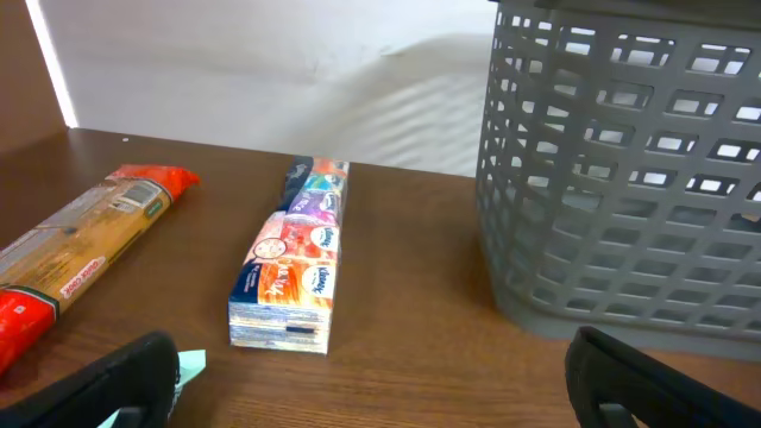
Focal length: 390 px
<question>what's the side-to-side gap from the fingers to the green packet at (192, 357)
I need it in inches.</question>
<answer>Left by 4.7 in.</answer>
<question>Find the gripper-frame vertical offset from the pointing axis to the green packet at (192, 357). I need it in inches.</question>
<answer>Down by 4.5 in.</answer>
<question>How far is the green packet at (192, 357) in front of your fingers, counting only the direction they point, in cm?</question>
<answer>10.6 cm.</answer>
